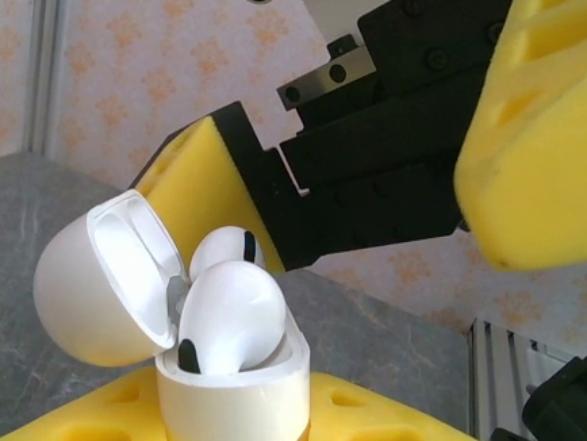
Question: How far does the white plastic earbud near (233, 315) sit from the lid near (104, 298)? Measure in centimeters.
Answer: Just about 1.7 cm.

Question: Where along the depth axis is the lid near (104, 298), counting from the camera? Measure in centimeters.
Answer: Estimated at 6.2 cm.

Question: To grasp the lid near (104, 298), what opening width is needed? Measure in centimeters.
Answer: Close to 1.9 cm.

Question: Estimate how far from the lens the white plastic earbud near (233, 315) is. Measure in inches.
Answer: Somewhere near 2.8 in.

